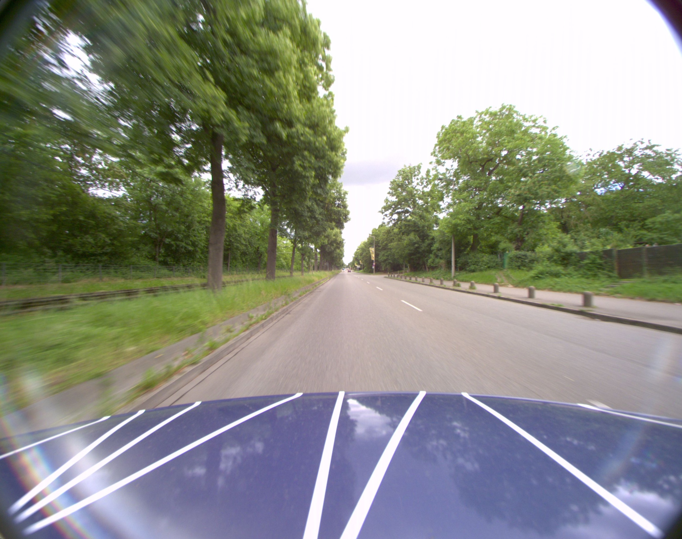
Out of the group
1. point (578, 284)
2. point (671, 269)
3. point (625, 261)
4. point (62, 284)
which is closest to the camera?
point (671, 269)

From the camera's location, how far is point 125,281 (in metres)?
19.7

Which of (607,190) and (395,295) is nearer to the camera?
(395,295)

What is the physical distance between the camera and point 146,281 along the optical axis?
21307 mm

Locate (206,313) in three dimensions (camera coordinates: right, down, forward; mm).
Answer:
(-3350, 1025, 5925)

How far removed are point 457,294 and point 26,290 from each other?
24.5 m

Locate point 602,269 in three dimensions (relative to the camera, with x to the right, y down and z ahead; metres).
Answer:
(13.56, -0.12, 12.51)

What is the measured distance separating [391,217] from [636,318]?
121ft

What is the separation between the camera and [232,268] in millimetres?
40909

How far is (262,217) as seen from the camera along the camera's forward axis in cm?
4788

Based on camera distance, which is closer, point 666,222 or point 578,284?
point 578,284

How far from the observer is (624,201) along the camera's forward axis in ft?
109

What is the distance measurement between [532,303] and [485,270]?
1325 cm

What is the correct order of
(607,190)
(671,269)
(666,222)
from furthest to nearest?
(607,190)
(666,222)
(671,269)

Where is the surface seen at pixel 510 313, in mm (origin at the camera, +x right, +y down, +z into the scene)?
(6197, 1535, 8853)

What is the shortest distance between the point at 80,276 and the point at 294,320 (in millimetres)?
19009

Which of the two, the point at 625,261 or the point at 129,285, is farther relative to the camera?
the point at 129,285

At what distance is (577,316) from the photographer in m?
8.02

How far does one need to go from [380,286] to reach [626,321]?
1595cm

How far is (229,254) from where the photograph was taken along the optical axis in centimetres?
3936

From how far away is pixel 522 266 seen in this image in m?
18.3

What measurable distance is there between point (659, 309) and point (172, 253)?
35.0 meters

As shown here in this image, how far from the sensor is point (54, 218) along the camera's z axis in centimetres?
1648
